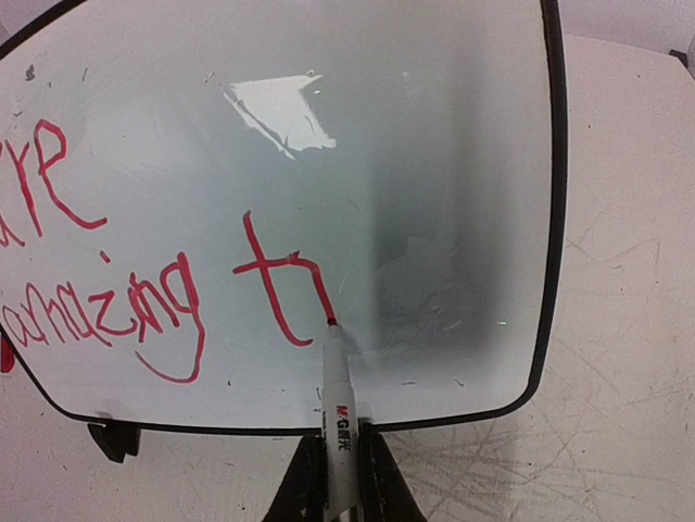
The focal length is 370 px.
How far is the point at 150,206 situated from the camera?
12.3 cm

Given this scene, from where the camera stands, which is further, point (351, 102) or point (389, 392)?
point (389, 392)

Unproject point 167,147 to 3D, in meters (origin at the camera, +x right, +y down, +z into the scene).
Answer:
(-0.057, -0.039, 0.112)

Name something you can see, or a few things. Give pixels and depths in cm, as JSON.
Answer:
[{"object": "marker", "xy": [338, 405], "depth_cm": 10.0}]

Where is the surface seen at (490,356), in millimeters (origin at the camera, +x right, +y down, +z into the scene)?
(63, 39, 144)

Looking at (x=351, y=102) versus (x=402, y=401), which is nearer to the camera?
(x=351, y=102)

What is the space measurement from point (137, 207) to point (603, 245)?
274 millimetres

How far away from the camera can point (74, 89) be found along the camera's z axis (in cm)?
10.2

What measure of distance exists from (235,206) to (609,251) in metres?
0.240

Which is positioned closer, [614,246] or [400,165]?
[400,165]

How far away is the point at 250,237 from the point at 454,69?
86 mm

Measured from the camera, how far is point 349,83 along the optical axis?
100mm

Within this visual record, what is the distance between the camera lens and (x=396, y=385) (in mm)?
155

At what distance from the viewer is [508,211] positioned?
0.376ft

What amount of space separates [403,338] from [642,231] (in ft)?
0.715

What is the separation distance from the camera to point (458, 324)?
138 millimetres

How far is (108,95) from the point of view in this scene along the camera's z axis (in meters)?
0.103

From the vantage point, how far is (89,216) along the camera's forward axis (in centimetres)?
12.7
